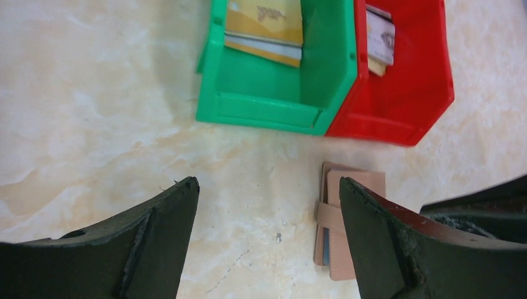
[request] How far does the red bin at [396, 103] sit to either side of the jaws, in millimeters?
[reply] Right: 151 mm
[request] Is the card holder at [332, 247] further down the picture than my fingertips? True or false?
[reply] True
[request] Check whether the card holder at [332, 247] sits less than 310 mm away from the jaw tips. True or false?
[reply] True
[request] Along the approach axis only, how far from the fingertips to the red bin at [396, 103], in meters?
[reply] 0.165 m
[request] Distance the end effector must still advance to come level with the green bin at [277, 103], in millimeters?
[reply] 94 mm
